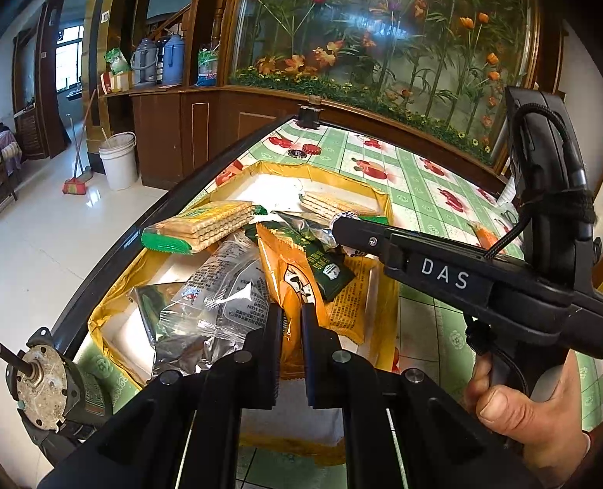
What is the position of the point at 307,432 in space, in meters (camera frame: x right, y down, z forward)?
(0.006, 0.124, 0.122)

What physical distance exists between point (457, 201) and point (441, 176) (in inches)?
5.30

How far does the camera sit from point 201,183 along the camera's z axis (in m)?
0.286

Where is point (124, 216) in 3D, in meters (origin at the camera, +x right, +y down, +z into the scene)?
(-1.157, -0.189, 1.248)

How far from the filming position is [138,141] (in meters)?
1.263

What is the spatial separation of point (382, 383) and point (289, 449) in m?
0.067

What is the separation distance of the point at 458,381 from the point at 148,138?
5.893ft

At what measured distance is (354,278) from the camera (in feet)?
0.676

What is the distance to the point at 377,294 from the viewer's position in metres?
0.200

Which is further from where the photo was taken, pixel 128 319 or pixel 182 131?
pixel 182 131

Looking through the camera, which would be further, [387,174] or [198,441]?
[387,174]

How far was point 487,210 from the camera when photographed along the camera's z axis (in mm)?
495

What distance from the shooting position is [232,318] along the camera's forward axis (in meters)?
0.127

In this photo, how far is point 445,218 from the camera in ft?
1.249

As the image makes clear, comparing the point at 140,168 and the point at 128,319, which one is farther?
the point at 140,168

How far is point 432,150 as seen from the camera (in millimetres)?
1163

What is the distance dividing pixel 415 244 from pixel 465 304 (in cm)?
2.8

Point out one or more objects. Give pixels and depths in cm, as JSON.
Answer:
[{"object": "orange foil snack packet", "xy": [290, 277], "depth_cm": 13.0}]
